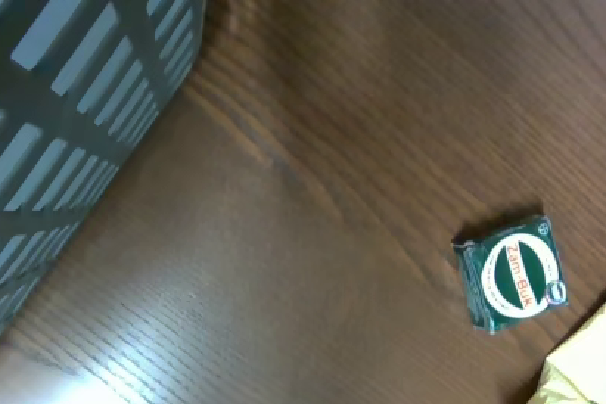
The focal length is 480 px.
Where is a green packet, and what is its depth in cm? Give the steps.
Location: (510, 266)
Edges: (467, 291), (557, 260)
Span in the image = √((557 - 467)² + (291 - 260)²) = 95 px
Real span ≈ 6.3 cm
Distance from the camera = focal length · real span / span in the image = 480 · 6.3 / 95 = 31.8 cm
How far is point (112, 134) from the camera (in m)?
0.215
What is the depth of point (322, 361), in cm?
32.7
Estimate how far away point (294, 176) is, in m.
0.316
